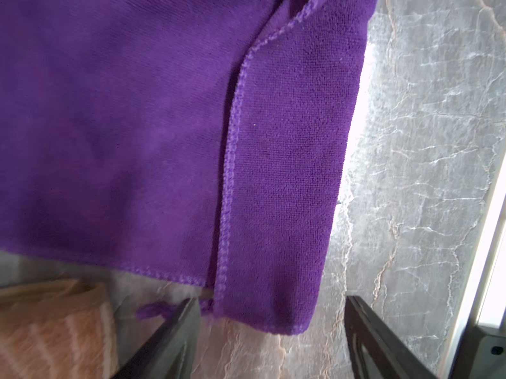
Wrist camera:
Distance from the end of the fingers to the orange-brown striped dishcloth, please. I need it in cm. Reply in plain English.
Distance from the claw tips to the orange-brown striped dishcloth is estimated at 11.0 cm.
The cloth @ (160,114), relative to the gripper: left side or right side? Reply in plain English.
To bring the tool in line with the cloth @ (160,114), nudge it left.
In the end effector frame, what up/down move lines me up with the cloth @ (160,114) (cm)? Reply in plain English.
For the arm to point straight at the cloth @ (160,114), its up/down shift in the gripper's own frame is 6.8 cm up.
